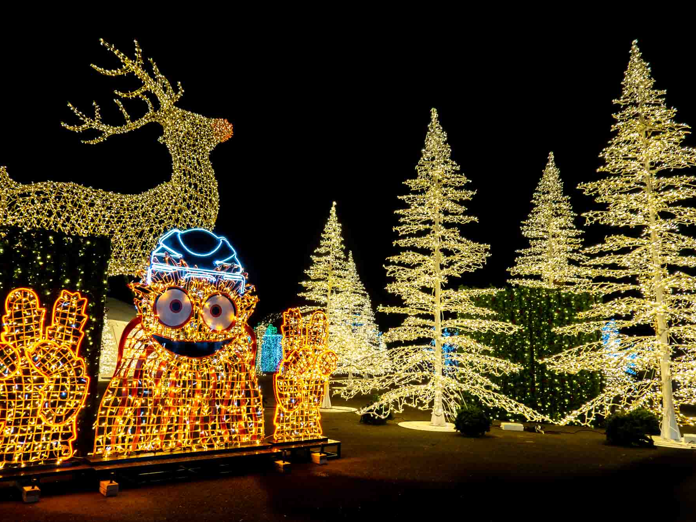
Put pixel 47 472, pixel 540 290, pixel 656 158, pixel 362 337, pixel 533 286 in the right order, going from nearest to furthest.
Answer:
pixel 47 472 → pixel 656 158 → pixel 540 290 → pixel 533 286 → pixel 362 337

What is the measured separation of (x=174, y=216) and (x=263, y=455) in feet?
20.2

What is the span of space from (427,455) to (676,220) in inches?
303

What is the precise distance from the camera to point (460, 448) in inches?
351

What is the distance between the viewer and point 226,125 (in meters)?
11.4

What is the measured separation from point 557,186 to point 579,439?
39.3ft

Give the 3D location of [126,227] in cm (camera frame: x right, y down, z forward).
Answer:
(-484, -72, 1055)

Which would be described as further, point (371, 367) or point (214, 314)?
point (371, 367)

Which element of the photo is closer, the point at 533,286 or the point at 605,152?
the point at 605,152

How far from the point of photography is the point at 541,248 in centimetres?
1975

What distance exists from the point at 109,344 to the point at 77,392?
11401mm

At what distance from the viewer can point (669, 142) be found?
11140 mm

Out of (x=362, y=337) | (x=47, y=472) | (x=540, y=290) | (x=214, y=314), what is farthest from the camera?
(x=362, y=337)

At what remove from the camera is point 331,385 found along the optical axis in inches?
963

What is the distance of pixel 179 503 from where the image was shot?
513 centimetres

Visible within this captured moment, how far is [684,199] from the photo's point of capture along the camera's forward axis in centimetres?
1117

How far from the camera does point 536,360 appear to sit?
41.9ft

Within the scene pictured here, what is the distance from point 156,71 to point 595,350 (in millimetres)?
12763

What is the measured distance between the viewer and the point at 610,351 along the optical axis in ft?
36.2

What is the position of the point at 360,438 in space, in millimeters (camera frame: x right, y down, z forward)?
(235, 3538, 9801)

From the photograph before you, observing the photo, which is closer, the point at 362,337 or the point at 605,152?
the point at 605,152

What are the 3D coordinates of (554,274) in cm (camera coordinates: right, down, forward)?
(788, 53, 1902)

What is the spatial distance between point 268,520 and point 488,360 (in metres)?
8.40
